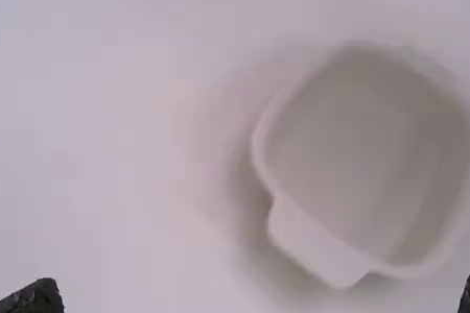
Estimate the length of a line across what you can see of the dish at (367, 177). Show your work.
Physical span ≈ 14.7 cm
Edges: (270, 102), (456, 235)
Apparent span = √((456 - 270)² + (235 - 102)²) = 229 px
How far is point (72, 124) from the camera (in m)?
0.27
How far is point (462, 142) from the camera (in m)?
0.32
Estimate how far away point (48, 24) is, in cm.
32.0
